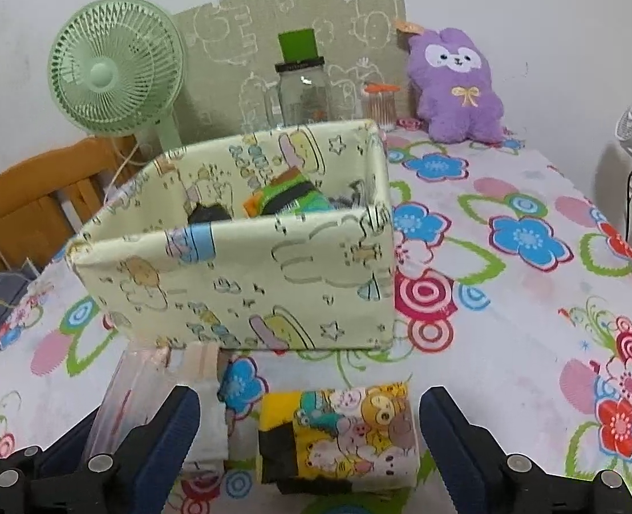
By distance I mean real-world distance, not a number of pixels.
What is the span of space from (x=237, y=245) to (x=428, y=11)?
1.914 ft

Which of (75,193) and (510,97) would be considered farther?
(75,193)

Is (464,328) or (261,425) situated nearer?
(261,425)

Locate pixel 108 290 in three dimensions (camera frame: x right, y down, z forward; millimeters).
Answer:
(-130, 18, 192)

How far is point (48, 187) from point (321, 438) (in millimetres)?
894

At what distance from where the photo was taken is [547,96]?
21.03 inches

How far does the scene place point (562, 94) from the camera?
1.720ft

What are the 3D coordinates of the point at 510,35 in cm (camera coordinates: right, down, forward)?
(35.3, -42.2, 48.0)

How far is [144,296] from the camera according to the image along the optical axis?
19.5 cm

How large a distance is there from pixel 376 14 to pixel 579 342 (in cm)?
57.6

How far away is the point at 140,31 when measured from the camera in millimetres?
342

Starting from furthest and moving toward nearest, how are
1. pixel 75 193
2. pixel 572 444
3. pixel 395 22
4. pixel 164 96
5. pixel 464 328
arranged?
pixel 75 193, pixel 395 22, pixel 164 96, pixel 464 328, pixel 572 444

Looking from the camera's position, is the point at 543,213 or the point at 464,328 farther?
the point at 543,213

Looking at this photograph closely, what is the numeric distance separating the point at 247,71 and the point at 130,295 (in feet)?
1.73

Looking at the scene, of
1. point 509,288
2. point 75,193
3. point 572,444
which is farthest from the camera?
point 75,193

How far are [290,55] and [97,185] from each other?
0.55 m

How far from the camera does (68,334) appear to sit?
0.893 ft

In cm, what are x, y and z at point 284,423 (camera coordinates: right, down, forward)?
(-1.5, 7.9, 15.3)

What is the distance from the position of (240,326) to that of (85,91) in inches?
16.63

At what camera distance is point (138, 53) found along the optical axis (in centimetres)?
35.7

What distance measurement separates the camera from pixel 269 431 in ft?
0.49

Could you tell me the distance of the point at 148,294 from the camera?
0.635 feet

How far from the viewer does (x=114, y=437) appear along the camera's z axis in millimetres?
104
